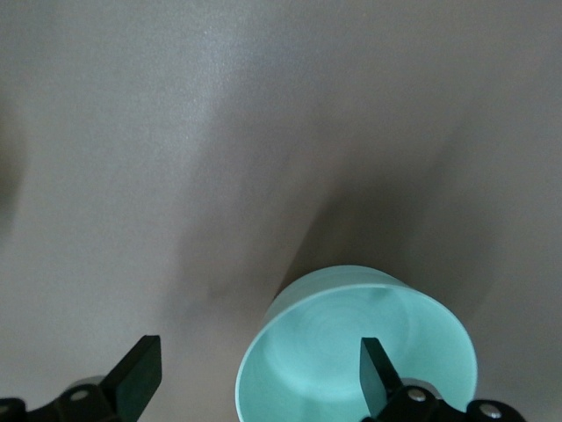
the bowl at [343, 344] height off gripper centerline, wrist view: down by 2 centimetres
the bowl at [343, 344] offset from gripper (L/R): right by 5 centimetres
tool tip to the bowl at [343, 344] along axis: 4 centimetres
